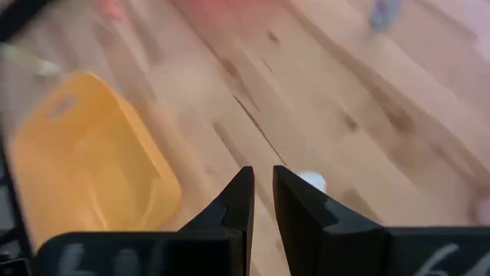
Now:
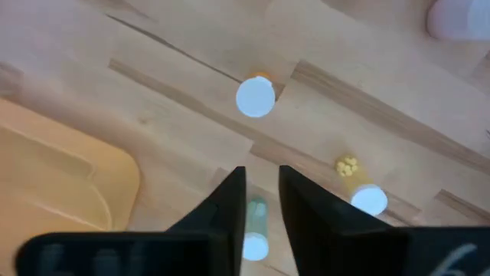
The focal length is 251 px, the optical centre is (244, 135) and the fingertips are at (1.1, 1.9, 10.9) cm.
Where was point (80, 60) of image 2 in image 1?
[197, 112]
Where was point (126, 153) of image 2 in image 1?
[179, 185]
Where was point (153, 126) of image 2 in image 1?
[213, 178]
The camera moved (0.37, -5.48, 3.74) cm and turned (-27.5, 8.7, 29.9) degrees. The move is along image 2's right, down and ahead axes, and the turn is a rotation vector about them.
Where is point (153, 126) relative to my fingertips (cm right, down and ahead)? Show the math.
Match in image 1: (213, 178)
Lens distortion: small
Without the rotation = (213, 178) rotated by (27.5, -8.7, -29.9) degrees = (168, 81)
Disparity in y = 81 - 126 = -45 px
Pixels from centre = 81 - 135 = -54 px
Depth = (focal length × move down - pixels from centre × move ahead) / disparity = (251 × (-5.48) - (-54) × 3.74) / (-45) = (-1375.48 - (-201.96)) / (-45) = -1173.52 / (-45) = 26.1 cm
Right of the camera = (x - centre x) × depth / focal length = (153 - 244) × 26.1 / 251 = -9.5 cm
Down from the camera = (y - centre y) × depth / focal length = (126 - 135) × 26.1 / 251 = -0.9 cm
From the fingertips = (right, down, depth) - fingertips = (-9.5, -0.9, 26.1) - (1.1, 1.9, 10.9) = (-10.6, -2.8, 15.2) cm
Would closing now pinch that exact spot? no
